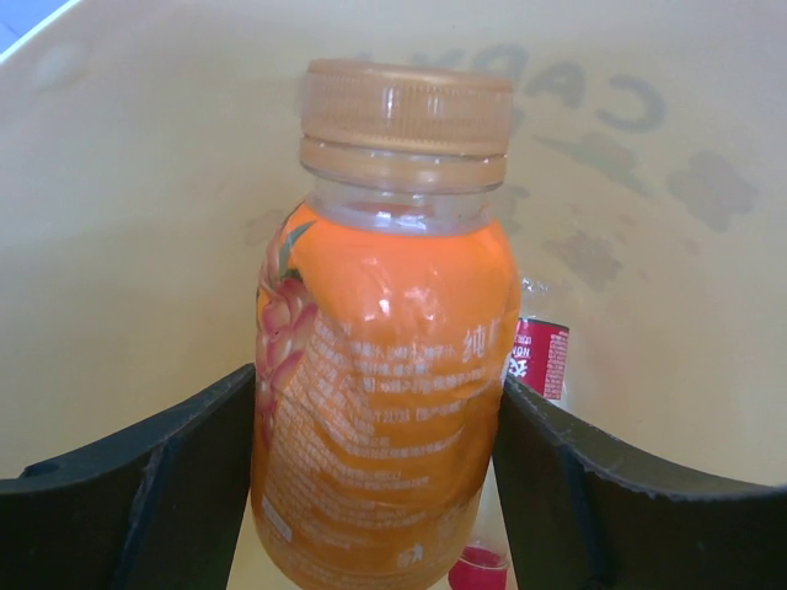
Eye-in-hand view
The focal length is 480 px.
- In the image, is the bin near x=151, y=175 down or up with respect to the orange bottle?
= up
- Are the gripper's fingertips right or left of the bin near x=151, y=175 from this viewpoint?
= right
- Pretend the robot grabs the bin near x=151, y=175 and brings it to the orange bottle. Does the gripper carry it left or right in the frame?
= right
